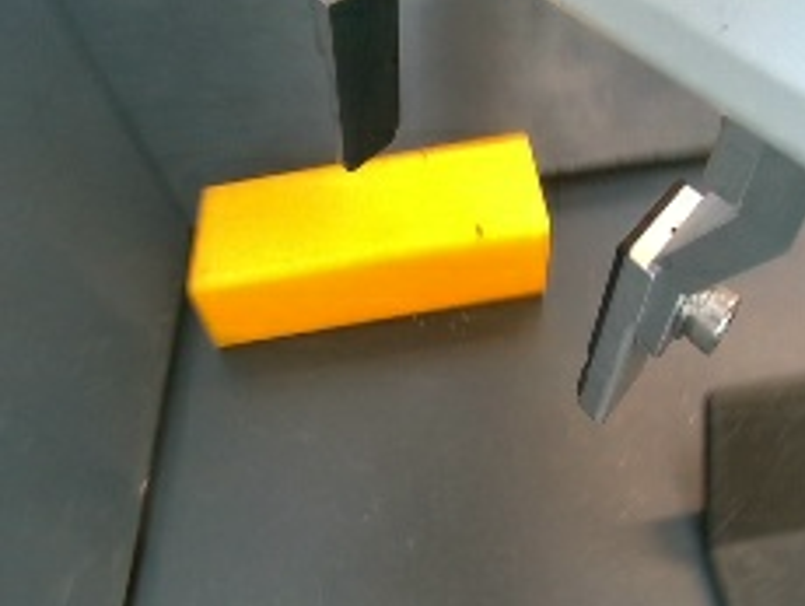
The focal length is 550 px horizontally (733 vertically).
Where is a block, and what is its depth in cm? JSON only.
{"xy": [446, 229], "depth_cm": 22.8}
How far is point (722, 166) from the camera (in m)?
0.094
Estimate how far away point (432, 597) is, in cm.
19.2
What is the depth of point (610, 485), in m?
0.207
